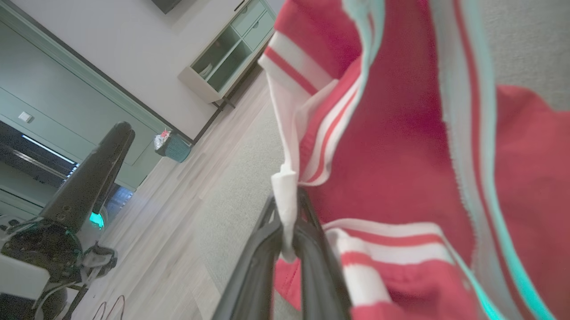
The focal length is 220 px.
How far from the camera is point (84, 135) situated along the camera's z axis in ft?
6.50

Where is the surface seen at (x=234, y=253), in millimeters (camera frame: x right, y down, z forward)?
(-66, 97, 280)

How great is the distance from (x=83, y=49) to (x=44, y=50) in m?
0.28

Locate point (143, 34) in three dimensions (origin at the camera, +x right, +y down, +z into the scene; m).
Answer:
(-1.219, -1.229, 1.827)

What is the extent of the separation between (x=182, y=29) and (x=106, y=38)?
2.043ft

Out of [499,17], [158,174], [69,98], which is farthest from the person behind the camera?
[158,174]

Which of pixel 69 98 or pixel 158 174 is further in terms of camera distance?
pixel 158 174

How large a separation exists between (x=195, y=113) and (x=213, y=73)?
1.539ft

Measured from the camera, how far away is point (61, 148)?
191.8 cm

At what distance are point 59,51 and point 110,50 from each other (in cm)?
35.5

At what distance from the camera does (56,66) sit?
1734 millimetres

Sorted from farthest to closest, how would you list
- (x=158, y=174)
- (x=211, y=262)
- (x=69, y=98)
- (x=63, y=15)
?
(x=158, y=174) → (x=69, y=98) → (x=63, y=15) → (x=211, y=262)

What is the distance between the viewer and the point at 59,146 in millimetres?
1911

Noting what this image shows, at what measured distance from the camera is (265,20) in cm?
206.0

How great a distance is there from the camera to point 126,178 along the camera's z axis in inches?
89.36

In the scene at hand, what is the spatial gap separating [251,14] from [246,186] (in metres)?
2.24

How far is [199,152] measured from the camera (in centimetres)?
206.6

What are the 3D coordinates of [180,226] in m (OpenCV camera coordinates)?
(-0.725, 0.337, 1.504)

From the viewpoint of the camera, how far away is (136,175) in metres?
2.30

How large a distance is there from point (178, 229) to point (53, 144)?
1.57m

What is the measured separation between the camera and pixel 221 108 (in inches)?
90.94

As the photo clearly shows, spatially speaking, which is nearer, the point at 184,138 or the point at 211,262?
the point at 211,262

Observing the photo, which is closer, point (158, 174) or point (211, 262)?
point (211, 262)
